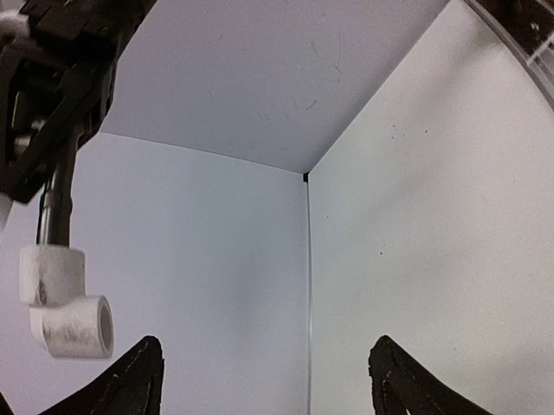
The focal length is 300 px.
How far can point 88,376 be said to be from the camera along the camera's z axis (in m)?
0.551

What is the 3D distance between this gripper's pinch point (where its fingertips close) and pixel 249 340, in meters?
0.712

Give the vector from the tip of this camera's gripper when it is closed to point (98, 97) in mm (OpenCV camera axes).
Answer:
(-94, -109, 42)

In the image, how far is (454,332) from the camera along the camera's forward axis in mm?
333

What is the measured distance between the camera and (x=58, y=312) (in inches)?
4.06

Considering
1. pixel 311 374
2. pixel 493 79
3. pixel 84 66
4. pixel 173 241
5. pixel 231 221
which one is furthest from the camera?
pixel 231 221

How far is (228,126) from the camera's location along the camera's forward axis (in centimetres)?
83.6

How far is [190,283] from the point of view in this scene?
0.749 m

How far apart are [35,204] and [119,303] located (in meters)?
0.396

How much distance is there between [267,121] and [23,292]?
2.514ft

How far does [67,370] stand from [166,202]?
0.551 meters

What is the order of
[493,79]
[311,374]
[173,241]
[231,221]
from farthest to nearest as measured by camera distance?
1. [231,221]
2. [173,241]
3. [311,374]
4. [493,79]

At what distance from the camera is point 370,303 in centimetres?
53.5

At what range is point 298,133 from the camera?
2.777ft

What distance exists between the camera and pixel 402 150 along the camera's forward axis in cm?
53.0

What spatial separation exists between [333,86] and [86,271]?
2.606 ft

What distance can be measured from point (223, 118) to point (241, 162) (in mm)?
200

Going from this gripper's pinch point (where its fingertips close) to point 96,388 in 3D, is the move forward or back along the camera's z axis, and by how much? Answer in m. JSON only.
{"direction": "back", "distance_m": 0.037}

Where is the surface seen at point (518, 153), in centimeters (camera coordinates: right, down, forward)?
(32.1, -6.3, 28.2)

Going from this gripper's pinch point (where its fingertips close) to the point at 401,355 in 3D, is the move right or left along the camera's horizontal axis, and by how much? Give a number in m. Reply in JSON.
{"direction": "right", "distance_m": 0.040}

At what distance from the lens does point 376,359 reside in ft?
0.289

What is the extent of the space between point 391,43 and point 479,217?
1.405ft

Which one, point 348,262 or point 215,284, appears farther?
point 215,284

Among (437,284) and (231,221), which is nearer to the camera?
(437,284)

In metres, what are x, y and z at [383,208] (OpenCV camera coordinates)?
(0.227, 0.013, 0.563)

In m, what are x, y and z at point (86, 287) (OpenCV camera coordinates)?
(-0.475, 0.221, 0.645)
